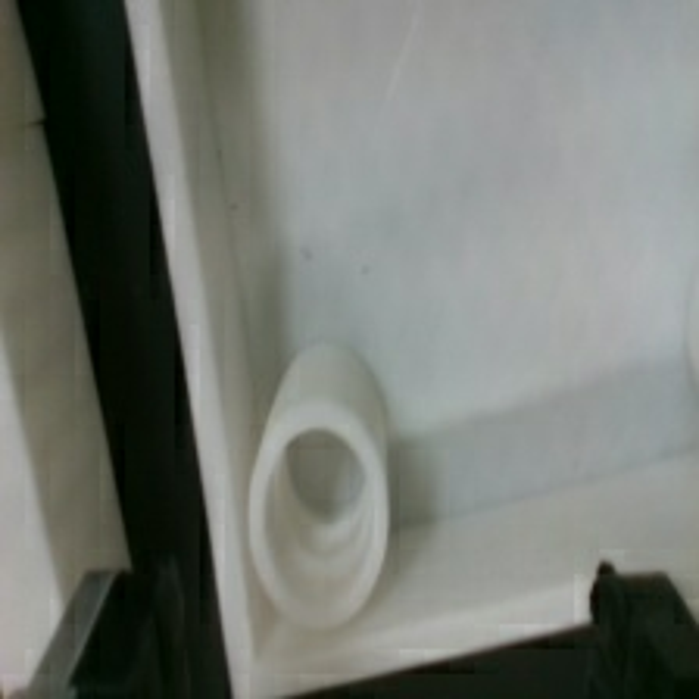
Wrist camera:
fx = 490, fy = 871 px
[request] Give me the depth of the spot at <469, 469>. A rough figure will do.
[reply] Around 14 cm.
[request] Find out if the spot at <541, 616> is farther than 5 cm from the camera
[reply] Yep
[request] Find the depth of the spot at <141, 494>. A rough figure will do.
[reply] 14 cm or so.
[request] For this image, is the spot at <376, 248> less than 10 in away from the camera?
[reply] Yep
